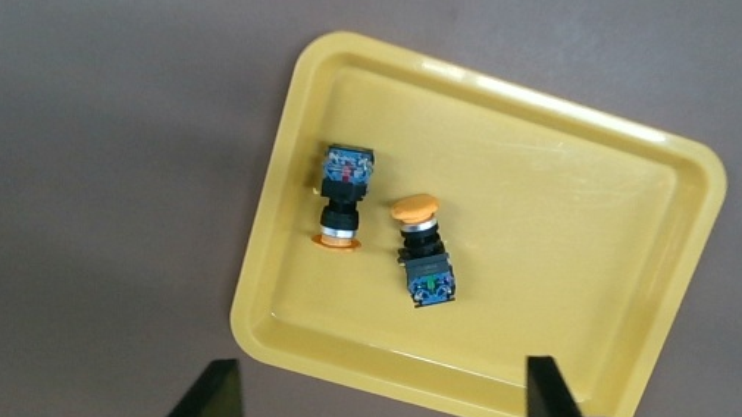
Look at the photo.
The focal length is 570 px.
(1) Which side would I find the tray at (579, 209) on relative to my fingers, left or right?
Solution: right
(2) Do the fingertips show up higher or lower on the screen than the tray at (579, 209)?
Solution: lower
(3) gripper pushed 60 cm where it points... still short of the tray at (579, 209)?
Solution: no
